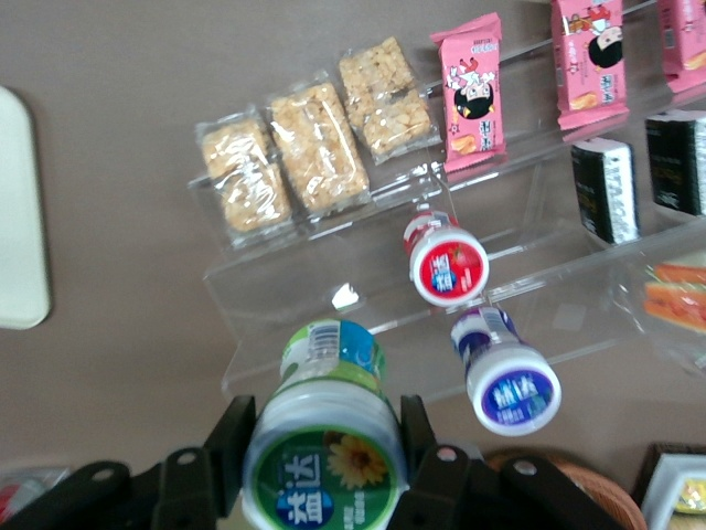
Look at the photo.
I wonder if the green gum at pixel [322, 448] is further away from the camera than the spot at pixel [516, 469]. Answer yes or no. Yes
Depth-wise, the blue-lidded bottle at pixel [505, 370] or the spot at pixel [539, 18]: which comes first? The blue-lidded bottle at pixel [505, 370]
What is the depth value of the red-lidded bottle at pixel [445, 257]? 11.8 in
Estimate the distance from the camera to the spot at pixel [548, 248]. 18.7 in
Which object has the greater depth, the spot at pixel [218, 49] or the spot at pixel [620, 444]? The spot at pixel [620, 444]
is the spot at pixel [469, 348] further away than 4.8 in from cam
Answer yes or no. Yes
What depth would a depth sensor at the camera report for the spot at pixel [93, 124]? 17.1 in
